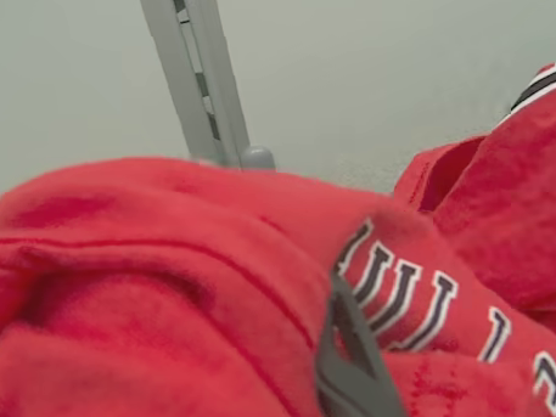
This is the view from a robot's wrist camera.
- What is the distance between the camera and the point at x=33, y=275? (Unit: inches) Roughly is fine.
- The point at x=33, y=275 sits about 3 in away.
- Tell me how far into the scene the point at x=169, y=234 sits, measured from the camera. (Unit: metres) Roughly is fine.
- The point at x=169, y=234 sits about 0.09 m away.
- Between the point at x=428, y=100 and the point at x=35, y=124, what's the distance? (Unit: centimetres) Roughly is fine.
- I'd say 50 cm.
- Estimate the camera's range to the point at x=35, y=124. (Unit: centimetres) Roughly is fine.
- It's 70 cm away.
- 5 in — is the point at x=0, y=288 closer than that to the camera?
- yes
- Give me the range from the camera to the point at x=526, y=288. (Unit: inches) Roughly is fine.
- It's roughly 8 in from the lens.
